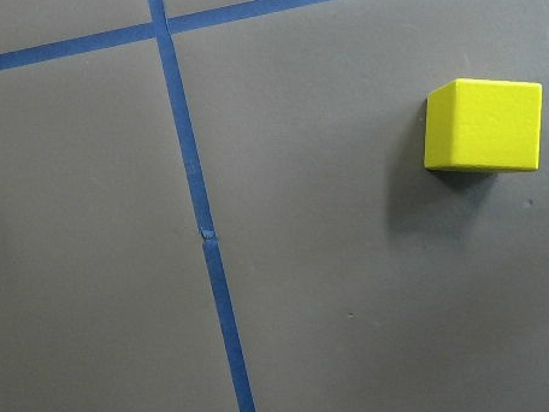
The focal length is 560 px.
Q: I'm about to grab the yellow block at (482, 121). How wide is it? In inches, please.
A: 2.5 inches
